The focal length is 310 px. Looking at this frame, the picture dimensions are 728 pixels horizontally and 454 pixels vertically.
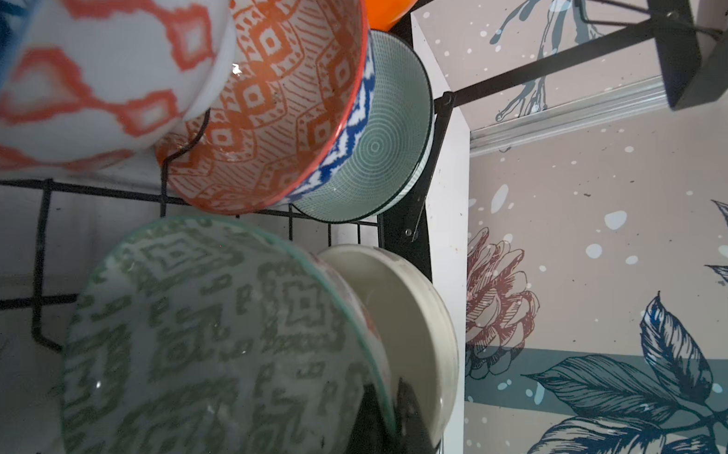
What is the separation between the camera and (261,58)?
17.2cm

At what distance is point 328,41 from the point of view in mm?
153

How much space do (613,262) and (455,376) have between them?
468 millimetres

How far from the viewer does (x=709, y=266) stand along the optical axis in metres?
0.398

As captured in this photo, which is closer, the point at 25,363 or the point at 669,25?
the point at 25,363

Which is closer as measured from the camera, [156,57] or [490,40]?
[156,57]

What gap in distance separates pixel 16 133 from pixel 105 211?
0.093 meters

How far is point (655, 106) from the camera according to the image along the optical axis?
51.3cm

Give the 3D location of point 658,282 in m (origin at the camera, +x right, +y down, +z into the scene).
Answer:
(0.432, 0.077, 0.425)

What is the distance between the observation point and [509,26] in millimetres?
503

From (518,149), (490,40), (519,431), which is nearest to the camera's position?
(519,431)

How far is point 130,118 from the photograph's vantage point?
0.256ft

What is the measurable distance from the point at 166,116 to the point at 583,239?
603 millimetres

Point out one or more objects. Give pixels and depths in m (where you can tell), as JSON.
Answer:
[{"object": "orange-red patterned bowl", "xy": [283, 91], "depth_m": 0.182}, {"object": "cream-white bowl", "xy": [409, 323]}, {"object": "green-patterned bowl", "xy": [215, 356], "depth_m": 0.143}, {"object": "pale teal bowl", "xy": [389, 140], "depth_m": 0.191}]

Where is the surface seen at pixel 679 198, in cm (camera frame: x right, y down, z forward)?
(49.0, -4.1, 44.6)

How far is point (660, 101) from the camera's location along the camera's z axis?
508mm

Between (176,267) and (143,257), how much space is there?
1.1cm

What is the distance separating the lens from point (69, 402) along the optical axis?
115mm
